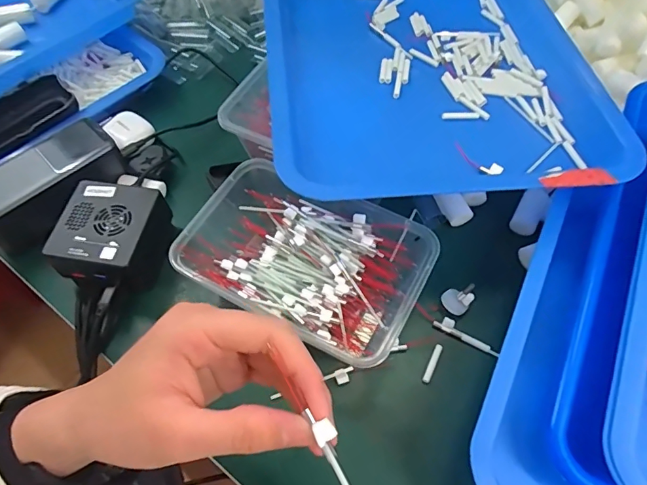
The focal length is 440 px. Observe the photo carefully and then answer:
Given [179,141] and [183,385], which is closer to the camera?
[183,385]

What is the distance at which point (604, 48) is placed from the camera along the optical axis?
43.4cm

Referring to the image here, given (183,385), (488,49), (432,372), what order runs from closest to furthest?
(183,385)
(432,372)
(488,49)

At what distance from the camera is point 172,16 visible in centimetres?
56.0

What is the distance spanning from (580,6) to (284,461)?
1.666 ft

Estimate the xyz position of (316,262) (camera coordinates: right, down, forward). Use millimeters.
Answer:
(-6, 16, 346)

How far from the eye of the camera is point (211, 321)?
18.3 cm

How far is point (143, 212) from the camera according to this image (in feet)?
1.15

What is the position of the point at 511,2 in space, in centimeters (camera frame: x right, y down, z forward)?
(18.6, -23.8, 46.3)

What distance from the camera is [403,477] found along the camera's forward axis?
29.5 centimetres

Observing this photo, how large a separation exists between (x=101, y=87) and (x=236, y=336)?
405 mm

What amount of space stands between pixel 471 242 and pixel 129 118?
0.35 metres

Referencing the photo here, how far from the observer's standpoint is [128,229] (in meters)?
0.34

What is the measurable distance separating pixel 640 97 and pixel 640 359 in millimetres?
217

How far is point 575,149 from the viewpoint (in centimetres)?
36.6

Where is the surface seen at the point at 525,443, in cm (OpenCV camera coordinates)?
(12.8, 12.8, 28.3)

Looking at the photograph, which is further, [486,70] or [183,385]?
[486,70]

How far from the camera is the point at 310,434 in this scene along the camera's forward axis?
17.5cm

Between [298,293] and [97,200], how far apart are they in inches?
7.28

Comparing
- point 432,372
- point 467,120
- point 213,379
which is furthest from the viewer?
point 467,120

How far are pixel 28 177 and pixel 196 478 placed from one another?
11.83 inches

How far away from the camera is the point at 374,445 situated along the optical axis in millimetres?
308

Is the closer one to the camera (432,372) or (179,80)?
(432,372)
